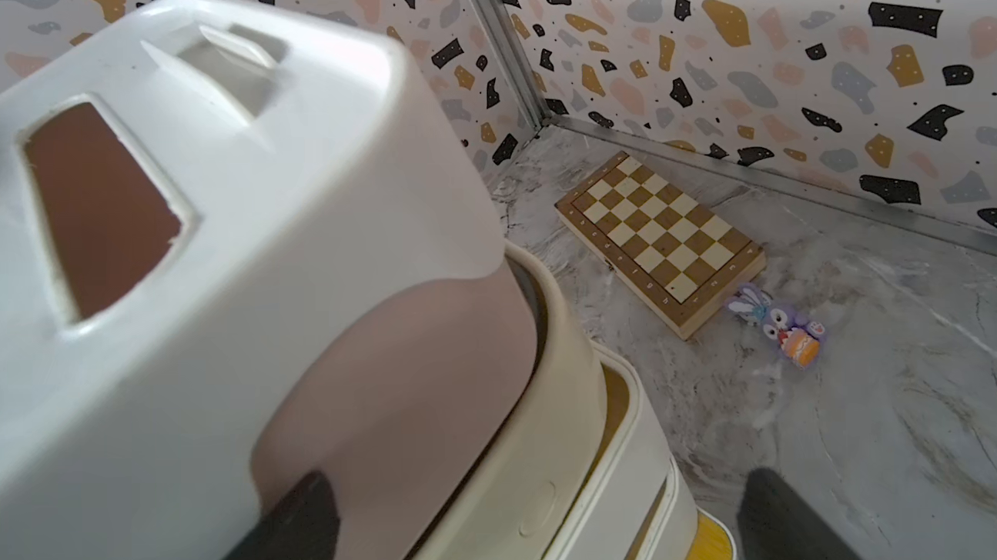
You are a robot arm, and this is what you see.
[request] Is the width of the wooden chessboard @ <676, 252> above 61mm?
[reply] Yes.
